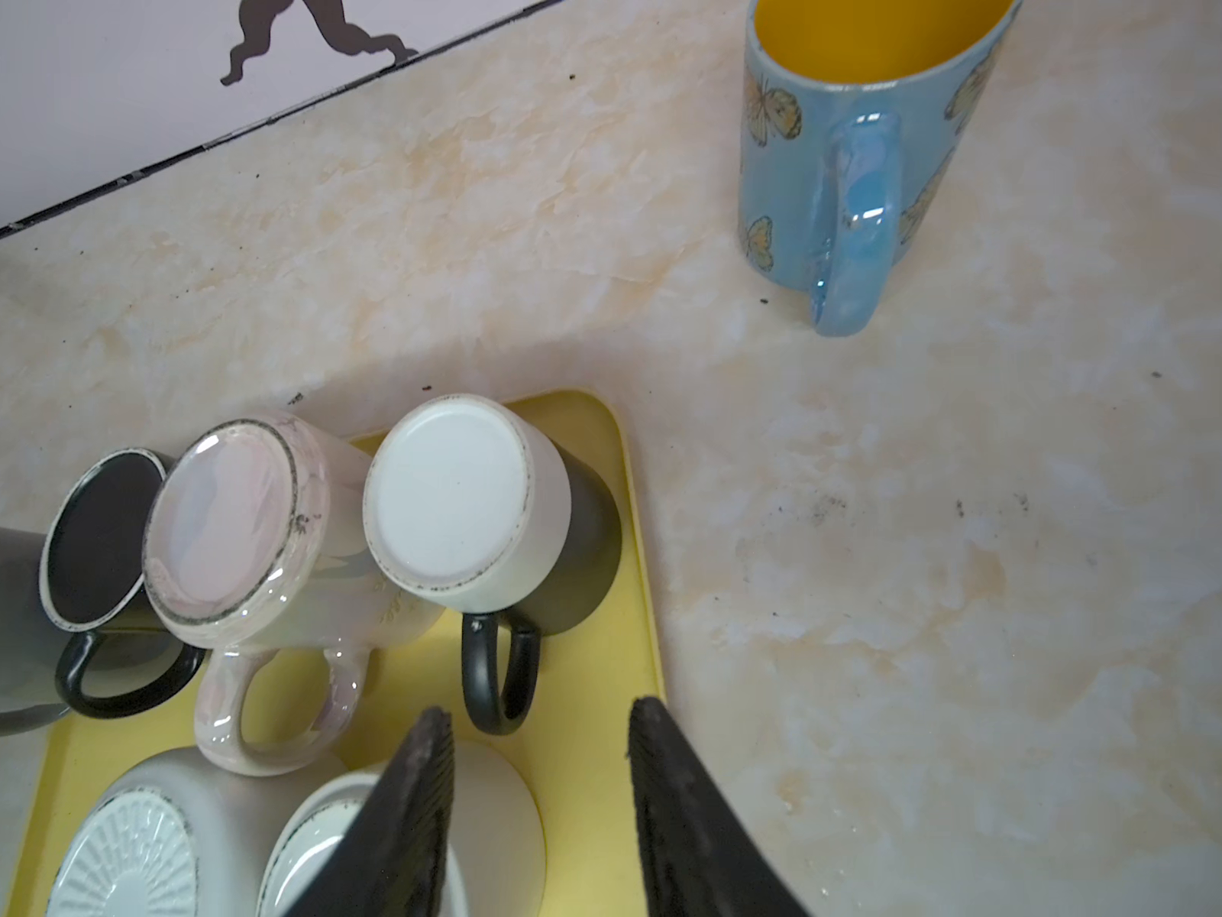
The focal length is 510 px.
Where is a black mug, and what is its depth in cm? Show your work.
Pixel: (94, 597)
Opposite edges: (96, 465), (138, 712)
Span in the image = √((138 - 96)² + (712 - 465)²) = 251 px
True span ≈ 12.3 cm
Depth = focal length × true span / span in the image = 510 × 12.3 / 251 = 25.0 cm
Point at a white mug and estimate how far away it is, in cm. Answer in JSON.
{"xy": [262, 571], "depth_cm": 17.5}
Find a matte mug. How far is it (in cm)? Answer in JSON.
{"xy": [827, 176], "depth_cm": 19.5}
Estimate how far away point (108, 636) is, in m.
0.242
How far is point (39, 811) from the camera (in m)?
0.306
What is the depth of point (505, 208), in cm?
36.0
